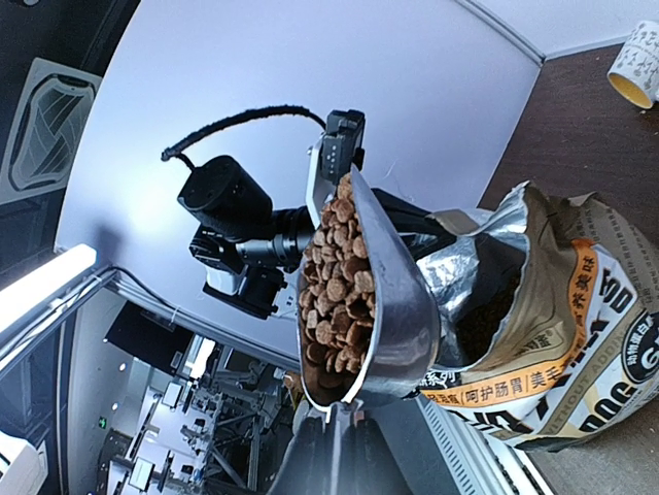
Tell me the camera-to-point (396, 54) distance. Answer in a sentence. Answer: The depth is 70.6 centimetres.
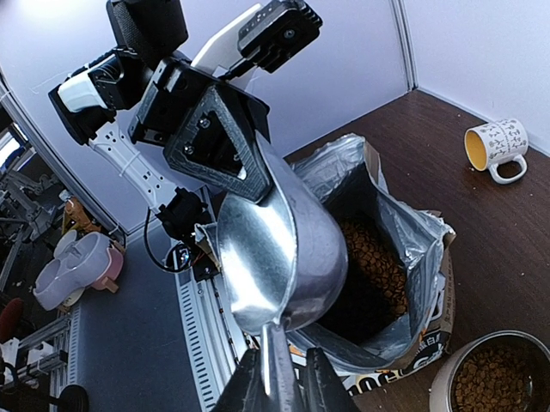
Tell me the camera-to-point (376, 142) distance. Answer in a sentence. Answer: The depth is 67.6 centimetres.
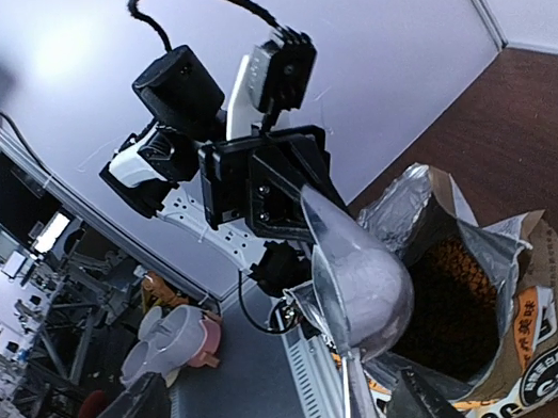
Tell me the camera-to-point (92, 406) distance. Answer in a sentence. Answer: The depth is 173.9 centimetres.
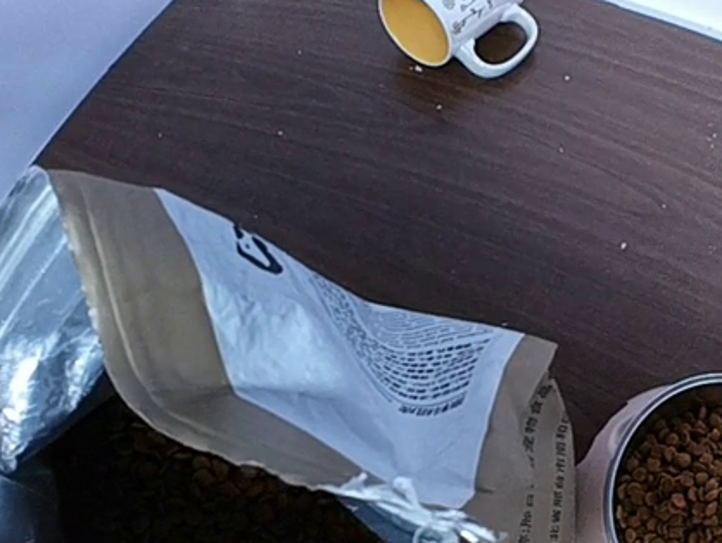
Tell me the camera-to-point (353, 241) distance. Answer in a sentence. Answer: The depth is 45.3 centimetres.
